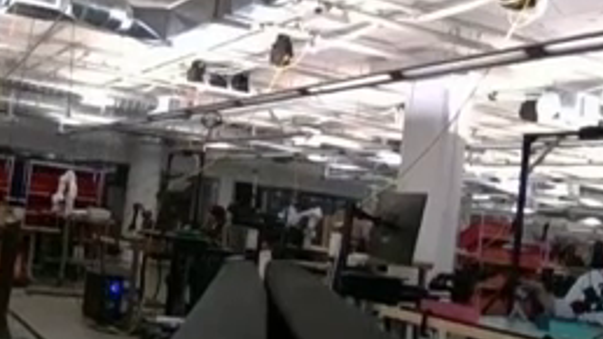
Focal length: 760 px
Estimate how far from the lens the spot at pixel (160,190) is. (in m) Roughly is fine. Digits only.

5.6

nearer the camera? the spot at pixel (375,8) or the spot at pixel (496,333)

spot at pixel (496,333)

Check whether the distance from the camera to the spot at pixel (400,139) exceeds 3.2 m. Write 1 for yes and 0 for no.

1

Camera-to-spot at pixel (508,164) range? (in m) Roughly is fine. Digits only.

5.4

